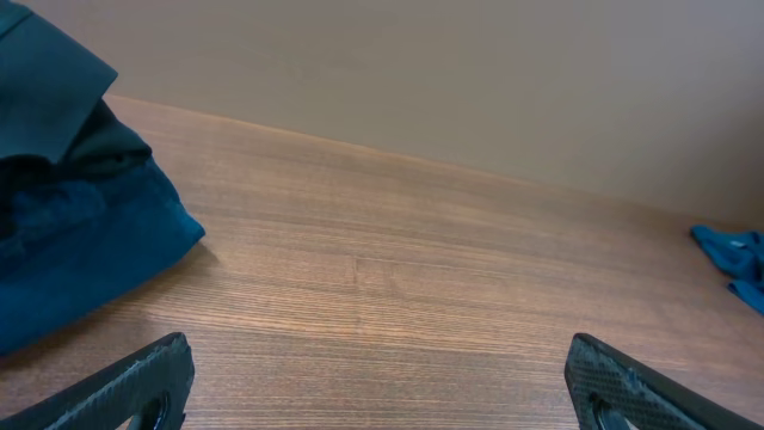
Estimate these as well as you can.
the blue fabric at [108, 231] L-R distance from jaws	Left 18.3 cm.
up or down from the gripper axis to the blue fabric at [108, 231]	Down.
